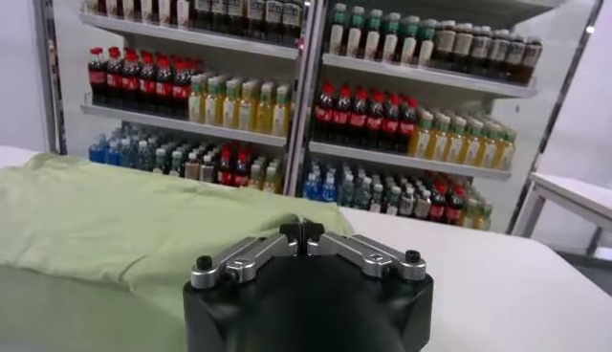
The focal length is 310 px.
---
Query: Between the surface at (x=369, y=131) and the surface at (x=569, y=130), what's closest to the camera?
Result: surface at (x=369, y=131)
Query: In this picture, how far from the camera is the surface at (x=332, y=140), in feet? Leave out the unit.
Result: 4.5
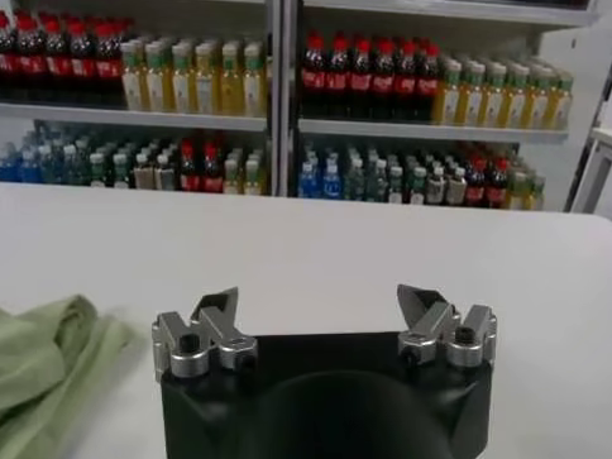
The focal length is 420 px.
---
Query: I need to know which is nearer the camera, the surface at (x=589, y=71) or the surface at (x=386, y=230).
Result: surface at (x=386, y=230)
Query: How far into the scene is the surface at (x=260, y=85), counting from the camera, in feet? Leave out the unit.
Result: 4.2
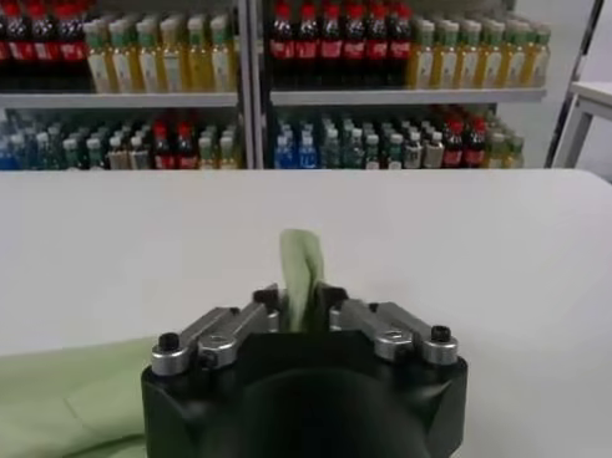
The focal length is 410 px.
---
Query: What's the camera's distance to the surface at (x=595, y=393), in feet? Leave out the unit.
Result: 0.7
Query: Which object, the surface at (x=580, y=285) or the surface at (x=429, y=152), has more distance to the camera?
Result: surface at (x=429, y=152)
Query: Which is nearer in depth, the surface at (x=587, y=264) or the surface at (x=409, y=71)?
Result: surface at (x=587, y=264)
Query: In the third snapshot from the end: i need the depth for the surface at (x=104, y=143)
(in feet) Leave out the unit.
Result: 4.7
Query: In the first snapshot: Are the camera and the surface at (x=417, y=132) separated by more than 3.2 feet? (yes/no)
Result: Yes.
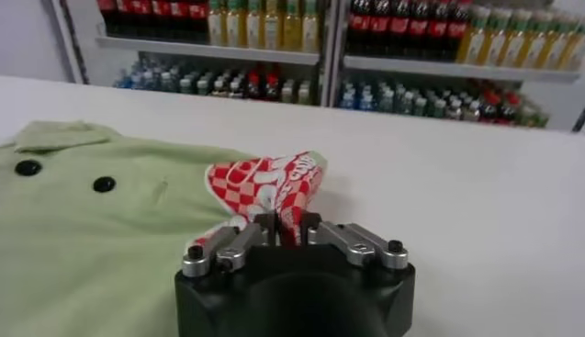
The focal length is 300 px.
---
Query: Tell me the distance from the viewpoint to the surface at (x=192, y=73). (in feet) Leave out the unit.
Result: 4.5
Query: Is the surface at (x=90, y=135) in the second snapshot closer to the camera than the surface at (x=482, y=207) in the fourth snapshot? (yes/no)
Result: No.
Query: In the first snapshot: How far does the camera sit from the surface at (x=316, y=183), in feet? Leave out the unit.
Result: 4.6
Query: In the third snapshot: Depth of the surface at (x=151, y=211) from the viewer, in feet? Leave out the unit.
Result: 1.4
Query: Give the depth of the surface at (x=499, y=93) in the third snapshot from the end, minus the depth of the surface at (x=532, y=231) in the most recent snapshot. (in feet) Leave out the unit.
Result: 3.4
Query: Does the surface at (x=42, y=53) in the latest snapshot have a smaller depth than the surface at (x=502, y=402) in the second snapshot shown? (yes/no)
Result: No.
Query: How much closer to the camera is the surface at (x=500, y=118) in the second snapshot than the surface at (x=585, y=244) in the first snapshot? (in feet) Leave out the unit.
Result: 2.7
